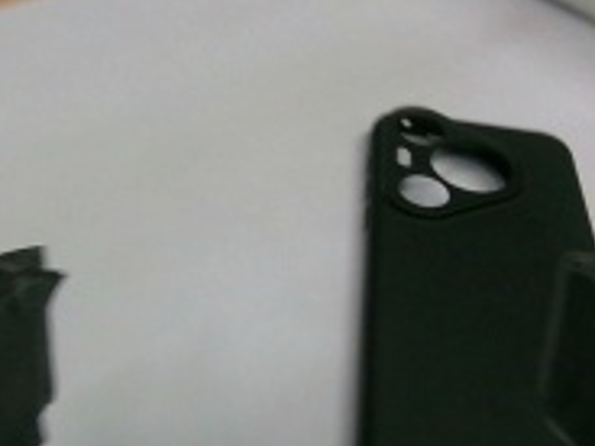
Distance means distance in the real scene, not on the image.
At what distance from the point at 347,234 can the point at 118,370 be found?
9.3cm

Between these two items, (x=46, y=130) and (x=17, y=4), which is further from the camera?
(x=17, y=4)

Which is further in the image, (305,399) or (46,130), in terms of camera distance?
(46,130)

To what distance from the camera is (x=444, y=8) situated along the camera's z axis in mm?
375

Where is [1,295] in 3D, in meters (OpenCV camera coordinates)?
(-0.035, 0.009, 0.080)

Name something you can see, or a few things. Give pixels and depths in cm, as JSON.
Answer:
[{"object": "black phone case", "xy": [464, 321], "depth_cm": 21.1}]

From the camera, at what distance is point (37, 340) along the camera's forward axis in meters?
0.09

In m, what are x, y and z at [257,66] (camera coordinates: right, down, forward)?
(-0.019, -0.069, 0.317)

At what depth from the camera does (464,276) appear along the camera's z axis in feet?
0.74

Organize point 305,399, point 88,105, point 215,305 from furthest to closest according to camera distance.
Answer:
point 88,105 > point 215,305 > point 305,399

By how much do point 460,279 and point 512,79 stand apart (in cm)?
14.3

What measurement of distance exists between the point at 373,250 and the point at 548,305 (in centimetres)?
5.5

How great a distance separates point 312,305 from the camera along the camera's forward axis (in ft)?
0.73

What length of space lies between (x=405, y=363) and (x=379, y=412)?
0.060 feet

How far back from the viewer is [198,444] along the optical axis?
182 millimetres

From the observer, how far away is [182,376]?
0.644ft

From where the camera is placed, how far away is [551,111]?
1.037 feet

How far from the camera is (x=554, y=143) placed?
0.926ft
